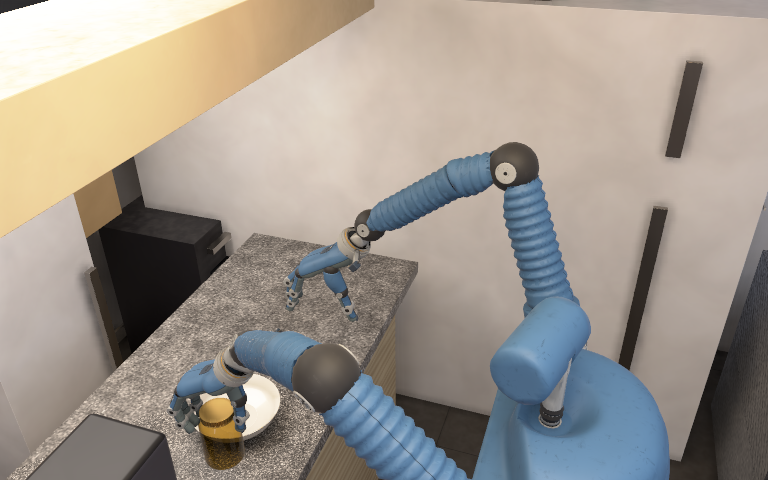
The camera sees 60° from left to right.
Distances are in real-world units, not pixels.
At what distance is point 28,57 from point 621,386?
118.4 centimetres

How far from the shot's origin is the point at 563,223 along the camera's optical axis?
2588 millimetres

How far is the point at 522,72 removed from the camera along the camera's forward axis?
7.714ft

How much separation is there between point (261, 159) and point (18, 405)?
1328mm

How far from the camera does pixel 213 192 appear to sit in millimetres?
3101

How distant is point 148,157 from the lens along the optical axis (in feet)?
10.257

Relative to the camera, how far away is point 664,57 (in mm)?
2174

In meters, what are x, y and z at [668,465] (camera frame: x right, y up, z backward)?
(0.523, -0.415, -1.224)

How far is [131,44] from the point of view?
108.0 cm

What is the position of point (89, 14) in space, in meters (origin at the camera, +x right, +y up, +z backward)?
(-0.562, 0.431, -1.270)

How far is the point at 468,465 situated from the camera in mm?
2971

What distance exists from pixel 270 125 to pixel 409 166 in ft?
2.049

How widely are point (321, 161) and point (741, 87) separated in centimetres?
157.7

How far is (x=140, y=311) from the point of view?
10.973 feet

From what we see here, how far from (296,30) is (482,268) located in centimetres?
150.4

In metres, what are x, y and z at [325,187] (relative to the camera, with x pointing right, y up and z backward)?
(-0.253, 0.227, -2.876)

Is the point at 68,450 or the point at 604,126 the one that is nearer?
the point at 68,450

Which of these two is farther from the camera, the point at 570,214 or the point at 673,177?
the point at 570,214

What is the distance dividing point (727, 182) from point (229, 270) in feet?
6.085

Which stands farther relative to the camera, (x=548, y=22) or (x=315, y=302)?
(x=315, y=302)

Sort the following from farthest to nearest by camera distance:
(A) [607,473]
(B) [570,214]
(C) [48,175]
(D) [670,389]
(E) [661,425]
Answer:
(D) [670,389]
(B) [570,214]
(E) [661,425]
(A) [607,473]
(C) [48,175]

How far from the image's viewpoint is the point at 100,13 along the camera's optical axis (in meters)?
1.277

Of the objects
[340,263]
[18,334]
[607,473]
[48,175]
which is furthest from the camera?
[18,334]
